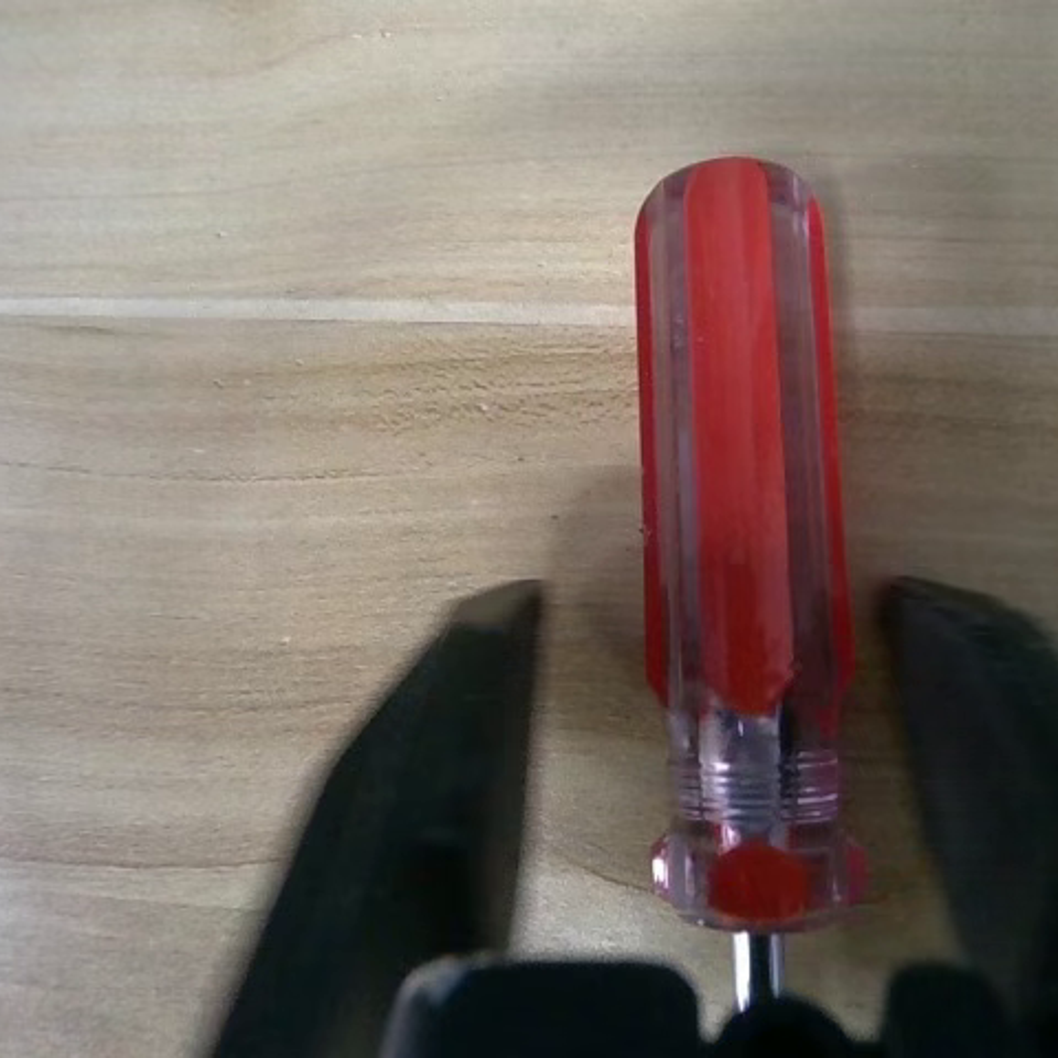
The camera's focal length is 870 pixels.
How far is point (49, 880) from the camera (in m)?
0.116
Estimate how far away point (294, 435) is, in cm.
12.5
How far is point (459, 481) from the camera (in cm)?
12.0
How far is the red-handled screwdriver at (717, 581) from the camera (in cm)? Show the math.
Physical span ≈ 2.3 cm
Endpoints: (644, 585), (846, 575)
Span in pixels = √((846 − 644)² + (585 − 575)²) = 202 px
Depth = focal length × physical span / span in pixels = 870 × 2.3 / 202 = 9.9 cm
